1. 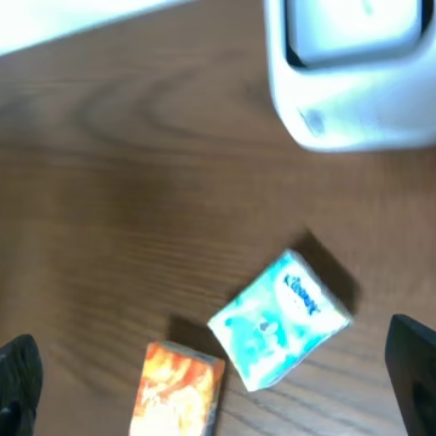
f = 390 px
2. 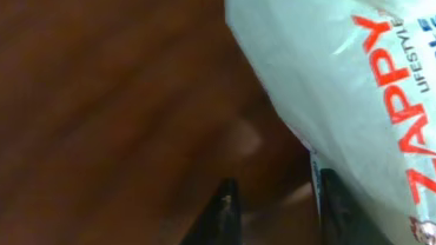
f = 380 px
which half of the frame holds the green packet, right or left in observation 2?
Right.
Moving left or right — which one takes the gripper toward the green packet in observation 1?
Right.
